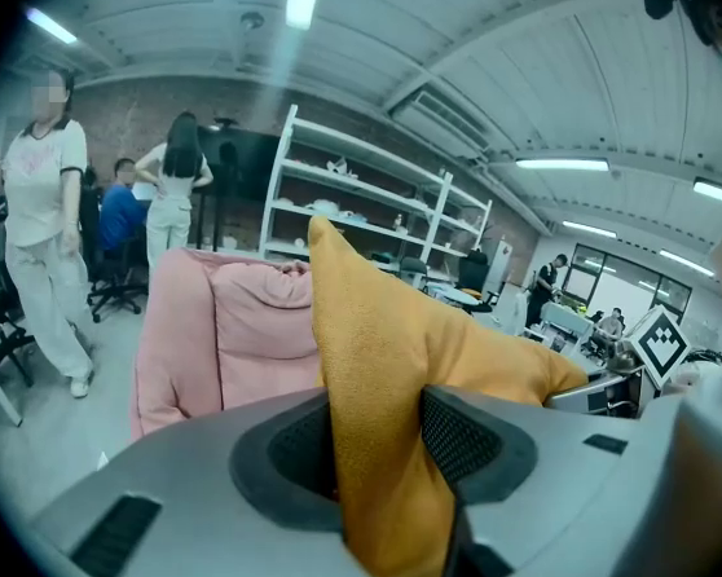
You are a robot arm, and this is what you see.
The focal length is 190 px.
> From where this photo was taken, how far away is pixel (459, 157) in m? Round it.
2.6 m.
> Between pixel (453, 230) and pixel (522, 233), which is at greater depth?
Pixel (522, 233).
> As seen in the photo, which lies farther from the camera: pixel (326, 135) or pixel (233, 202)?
Pixel (233, 202).
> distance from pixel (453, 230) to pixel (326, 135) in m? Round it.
2.7 m.
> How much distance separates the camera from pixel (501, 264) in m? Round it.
3.3 m.
